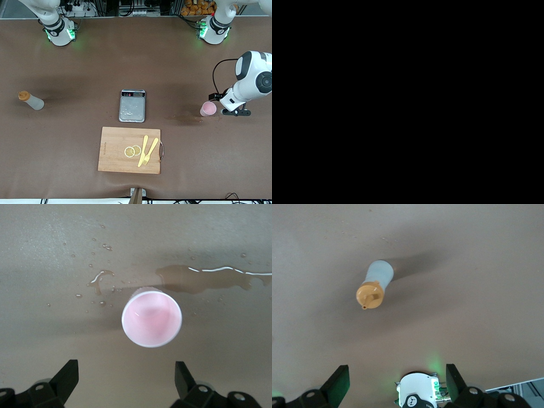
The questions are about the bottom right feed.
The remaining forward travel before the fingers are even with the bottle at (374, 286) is 0.17 meters.
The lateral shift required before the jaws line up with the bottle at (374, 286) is 0.05 meters to the left.
